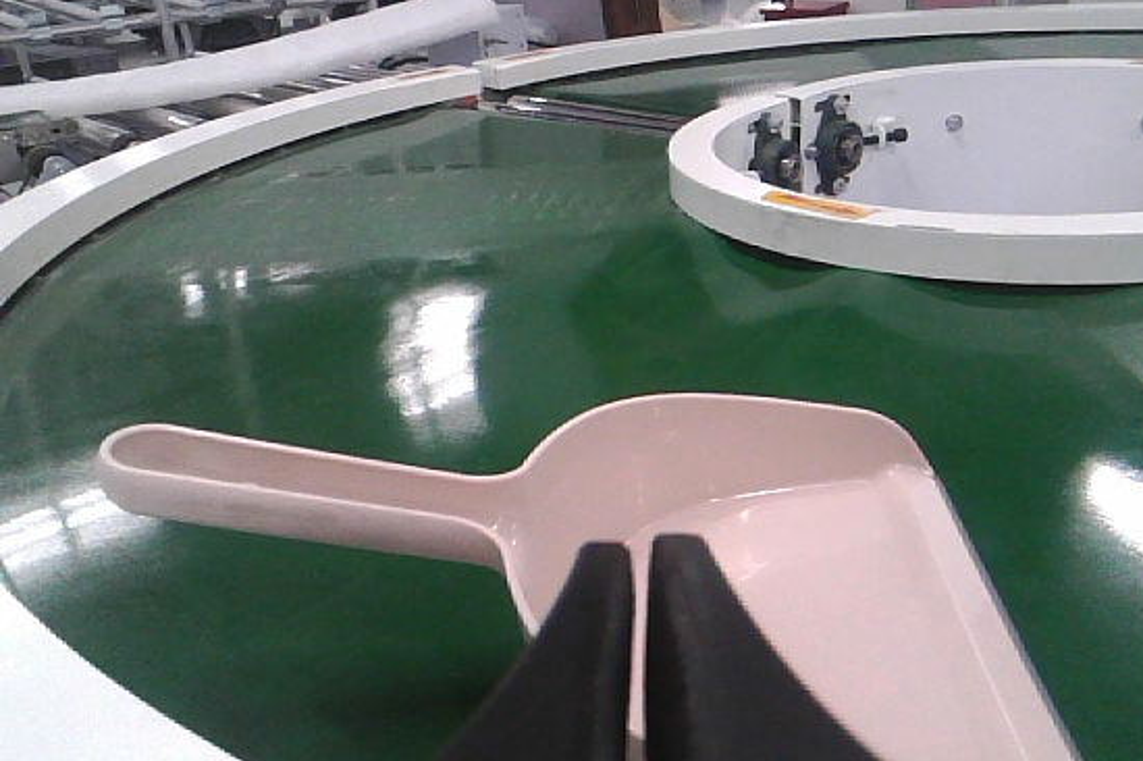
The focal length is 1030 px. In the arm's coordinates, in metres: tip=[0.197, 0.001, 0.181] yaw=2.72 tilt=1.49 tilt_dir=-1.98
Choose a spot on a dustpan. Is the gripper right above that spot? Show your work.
Dustpan: pixel (832, 543)
Spot straight below the gripper: below the picture
Error right in the picture ≈ 0.065 m
Error up in the picture ≈ 0.231 m
Picture right, in the arm's axes = (cos(yaw), sin(yaw)) = (cos(2.72), sin(2.72)) = (-0.912, 0.409)
Picture up, in the arm's axes = (-sin(yaw), cos(yaw)) = (-0.409, -0.912)
Move = error right × picture right + error up × picture up = 0.065 × (-0.912, 0.409) + 0.231 × (-0.409, -0.912) = (-0.154, -0.184) m
Goal = tip + move = (0.197, 0.001) + (-0.154, -0.184) = (0.043, -0.183) m
Length of the move = √((-0.154)² + (-0.184)²) = 0.240 m
Lined up (within 0.02 m)? 0.240 ≥ 0.02, so no
